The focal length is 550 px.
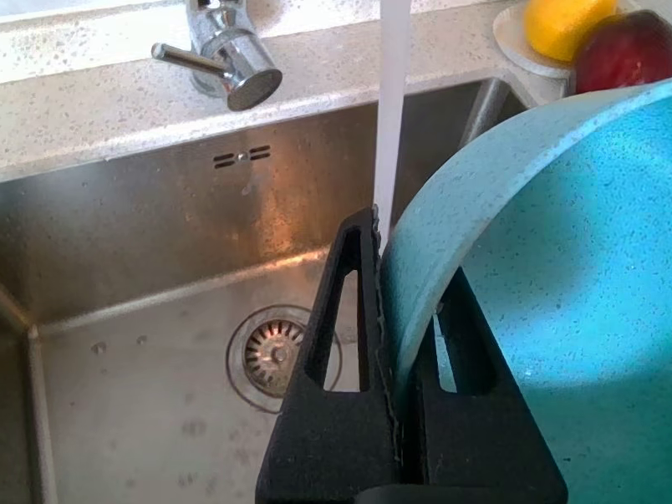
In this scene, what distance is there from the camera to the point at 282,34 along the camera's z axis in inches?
19.36

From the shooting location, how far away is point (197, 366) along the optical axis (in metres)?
0.533

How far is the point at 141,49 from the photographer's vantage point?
450 mm

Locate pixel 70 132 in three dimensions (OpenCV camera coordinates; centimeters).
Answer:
(-20.1, -9.0, 40.5)

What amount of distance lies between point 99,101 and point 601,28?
41.0 centimetres

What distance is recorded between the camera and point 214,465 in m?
0.482

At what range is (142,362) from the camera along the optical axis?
1.742ft

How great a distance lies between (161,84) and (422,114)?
23.3 centimetres

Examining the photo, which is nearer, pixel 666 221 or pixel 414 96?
pixel 666 221

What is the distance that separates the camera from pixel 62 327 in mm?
540

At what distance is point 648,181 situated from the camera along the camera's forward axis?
163 mm

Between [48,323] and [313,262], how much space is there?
278 mm

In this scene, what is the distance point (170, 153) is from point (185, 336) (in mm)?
204

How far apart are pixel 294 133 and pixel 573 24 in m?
0.260

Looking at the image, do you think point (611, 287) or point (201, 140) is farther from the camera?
point (201, 140)

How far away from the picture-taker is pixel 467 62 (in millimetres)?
496

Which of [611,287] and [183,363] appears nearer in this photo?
[611,287]

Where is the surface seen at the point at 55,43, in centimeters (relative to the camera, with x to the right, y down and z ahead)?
(-22.2, -16.5, 42.3)

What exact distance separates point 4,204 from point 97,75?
12.7 centimetres

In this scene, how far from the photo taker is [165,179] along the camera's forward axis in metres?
0.446

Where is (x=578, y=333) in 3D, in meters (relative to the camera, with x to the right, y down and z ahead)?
(0.084, 0.028, 0.188)
